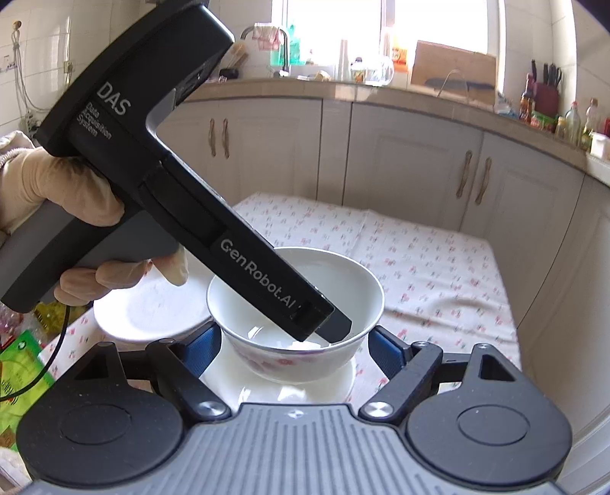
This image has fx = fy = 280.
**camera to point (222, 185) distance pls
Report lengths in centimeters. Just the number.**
102.3

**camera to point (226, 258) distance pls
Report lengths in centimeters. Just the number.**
9.3

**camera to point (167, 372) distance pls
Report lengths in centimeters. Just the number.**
7.2

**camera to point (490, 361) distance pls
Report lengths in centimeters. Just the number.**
7.2

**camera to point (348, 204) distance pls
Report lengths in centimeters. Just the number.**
87.3

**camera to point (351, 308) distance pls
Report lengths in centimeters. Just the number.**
17.4

